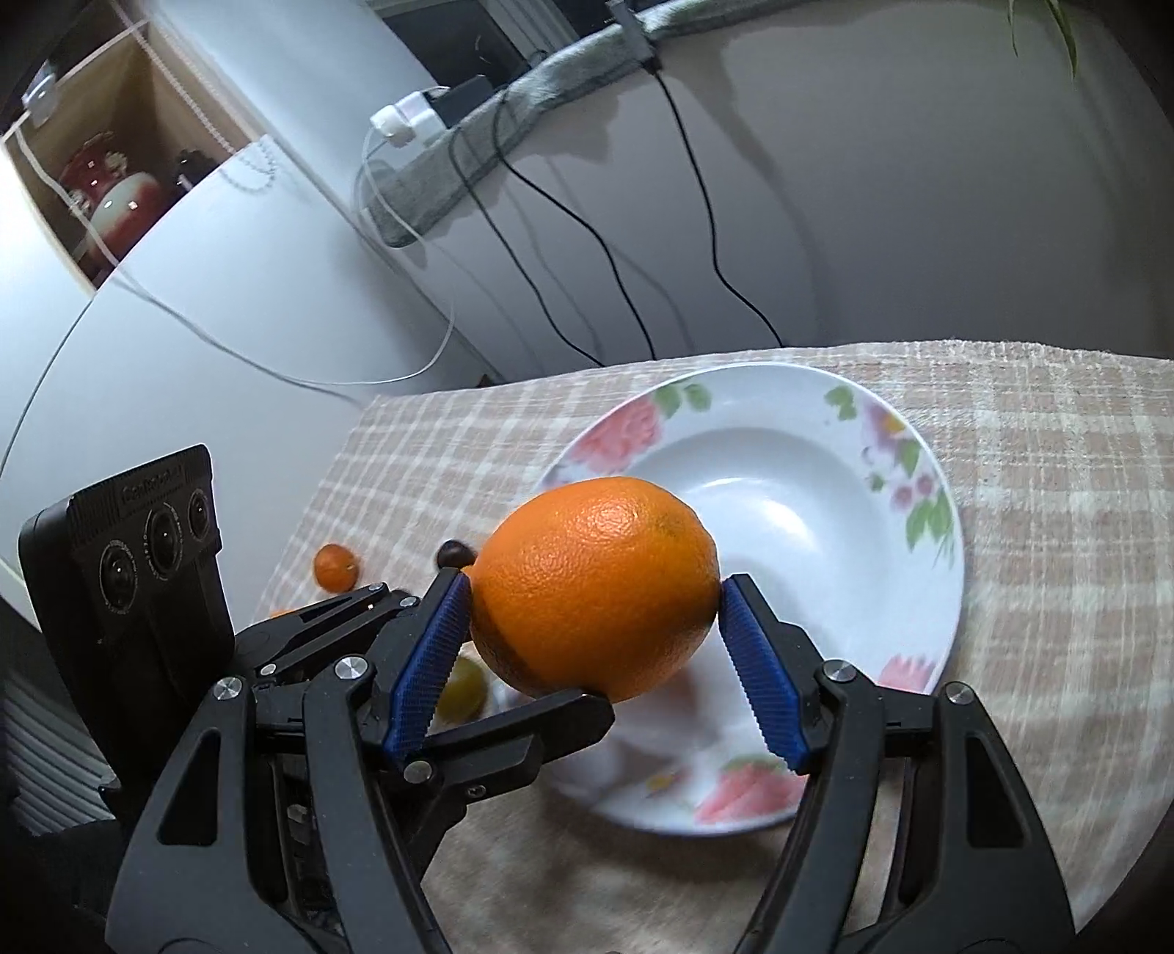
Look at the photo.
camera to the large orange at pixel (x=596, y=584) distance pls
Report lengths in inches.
About 3.9 in
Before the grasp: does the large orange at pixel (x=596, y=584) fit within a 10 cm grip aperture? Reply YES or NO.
YES
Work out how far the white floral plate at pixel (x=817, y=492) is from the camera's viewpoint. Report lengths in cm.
About 15.5 cm
